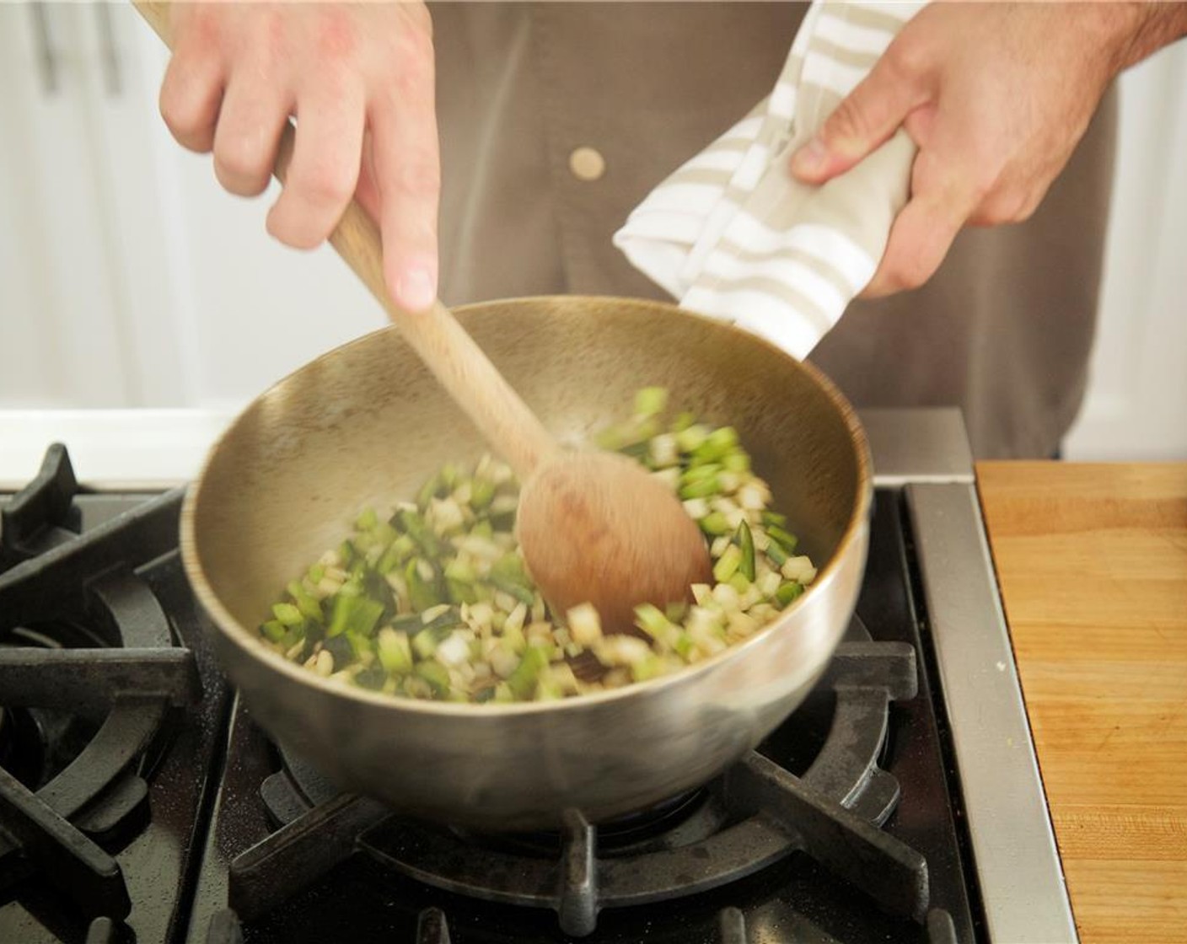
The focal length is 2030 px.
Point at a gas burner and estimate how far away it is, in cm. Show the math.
Location: (648, 837)
Endpoints: (233, 879), (898, 790)
Size in the image = sqrt((898 - 233)^2 + (879 - 790)^2) = 671 px
Physical size ≈ 24.3 cm
Depth = focal length * physical size / size in the image = 2030 * 24.3 / 671 = 73.5 cm
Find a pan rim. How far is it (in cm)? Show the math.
Location: (563, 703)
Endpoints: (202, 603), (872, 490)
Size in the image = sqrt((872 - 202)^2 + (603 - 490)^2) = 679 px
Physical size ≈ 22.8 cm
Depth = focal length * physical size / size in the image = 2030 * 22.8 / 679 = 68.2 cm
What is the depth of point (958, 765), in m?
0.77
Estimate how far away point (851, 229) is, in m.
0.90
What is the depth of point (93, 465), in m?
0.95
